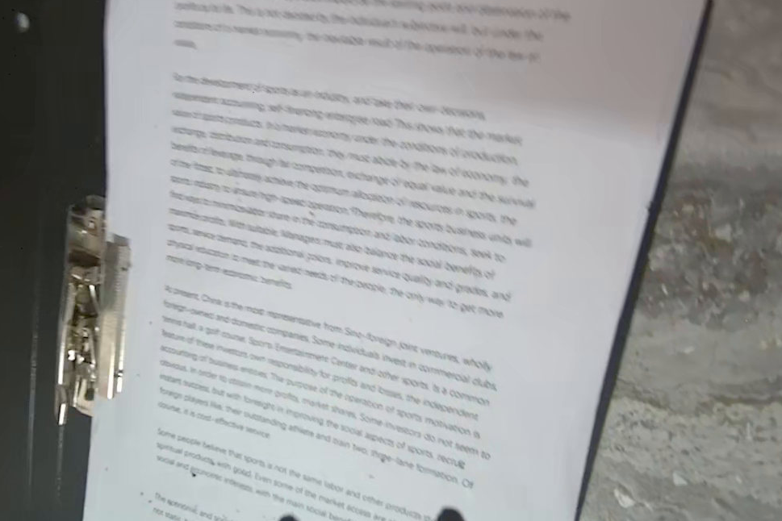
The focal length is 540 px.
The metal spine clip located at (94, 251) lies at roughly 24.7 cm from the camera.
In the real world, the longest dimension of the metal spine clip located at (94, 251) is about 10.0 cm.
